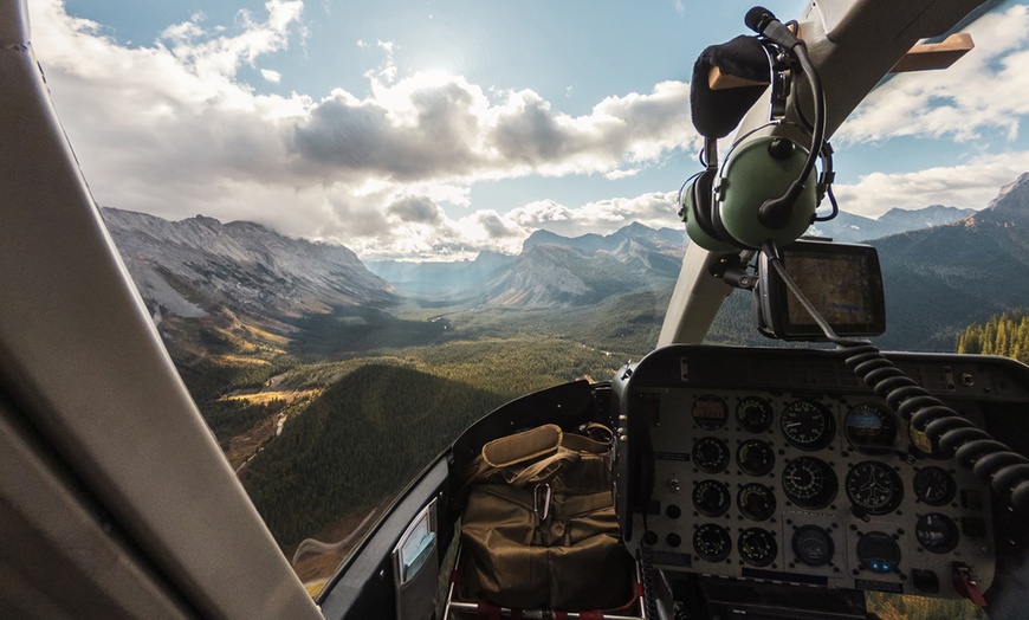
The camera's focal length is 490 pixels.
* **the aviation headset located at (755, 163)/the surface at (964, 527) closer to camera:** The aviation headset located at (755, 163).
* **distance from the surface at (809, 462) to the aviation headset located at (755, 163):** 395 mm.
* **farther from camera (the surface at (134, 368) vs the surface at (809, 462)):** The surface at (809, 462).
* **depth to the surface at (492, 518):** 635 mm.
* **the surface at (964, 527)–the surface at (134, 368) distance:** 834 mm.
